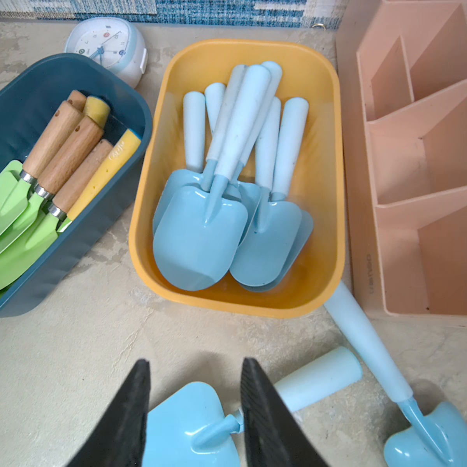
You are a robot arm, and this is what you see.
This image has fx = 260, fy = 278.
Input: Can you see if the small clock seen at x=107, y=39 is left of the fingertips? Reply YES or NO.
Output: YES.
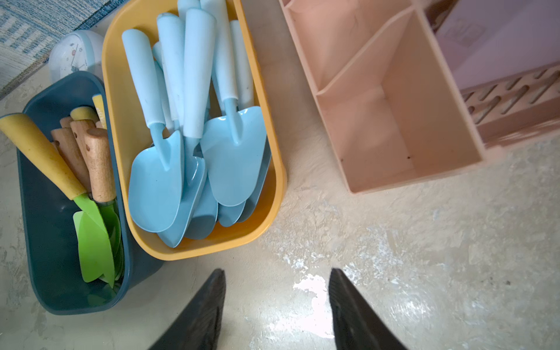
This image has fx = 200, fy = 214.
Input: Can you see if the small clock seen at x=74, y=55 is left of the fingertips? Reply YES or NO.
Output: YES.
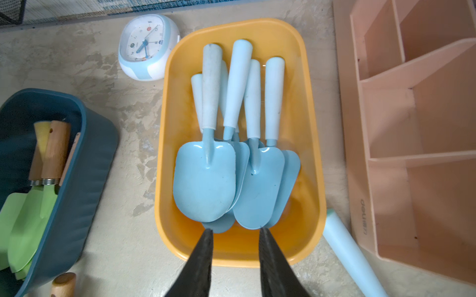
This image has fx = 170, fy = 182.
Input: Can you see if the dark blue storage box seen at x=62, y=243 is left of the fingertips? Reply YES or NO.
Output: YES.
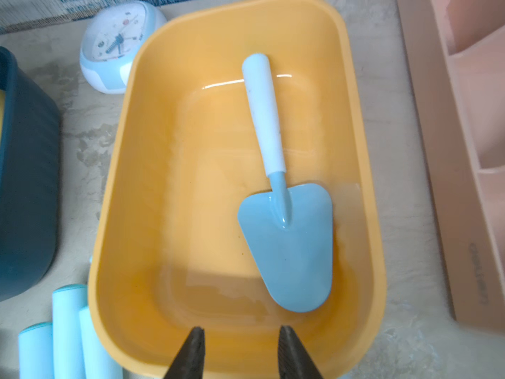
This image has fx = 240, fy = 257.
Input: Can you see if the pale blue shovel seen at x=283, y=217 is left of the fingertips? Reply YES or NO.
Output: NO.
